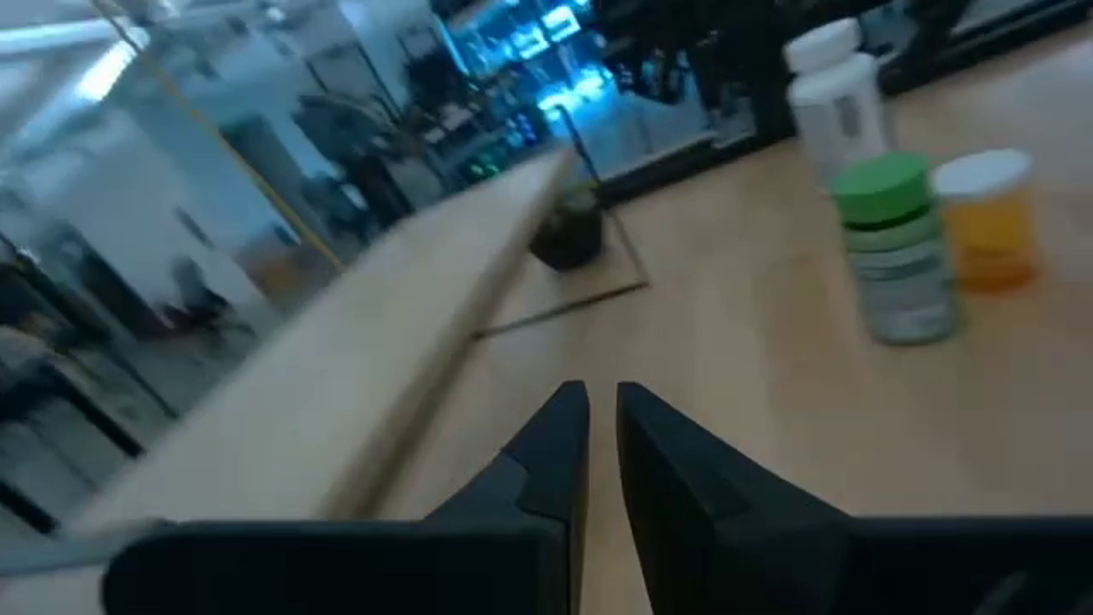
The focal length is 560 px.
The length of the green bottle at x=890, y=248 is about 10.1 cm.
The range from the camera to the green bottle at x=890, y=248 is 27.4 cm.
